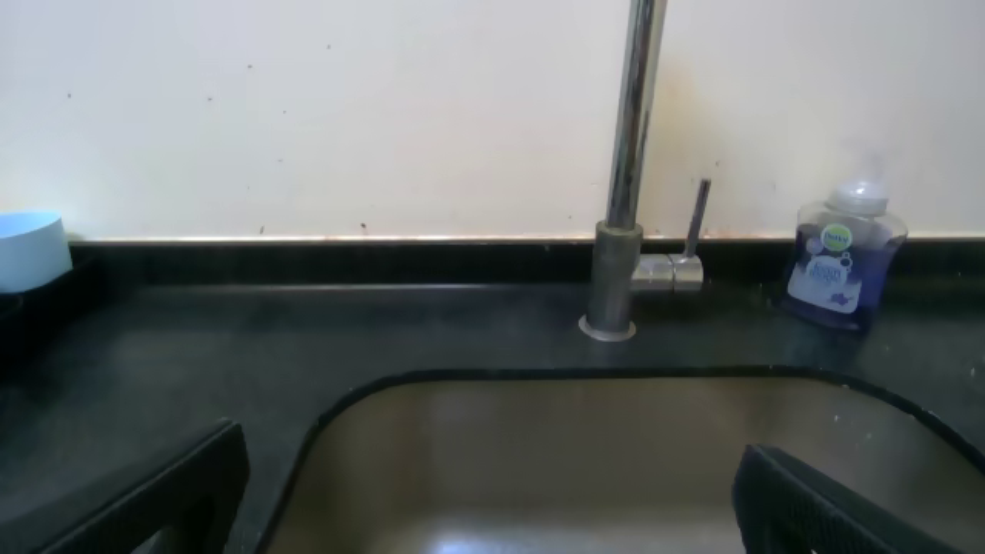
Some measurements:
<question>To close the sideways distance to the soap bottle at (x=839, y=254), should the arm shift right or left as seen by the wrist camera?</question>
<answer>Right.</answer>
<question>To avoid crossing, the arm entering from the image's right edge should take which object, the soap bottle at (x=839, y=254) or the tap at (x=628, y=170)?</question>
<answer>The soap bottle.</answer>
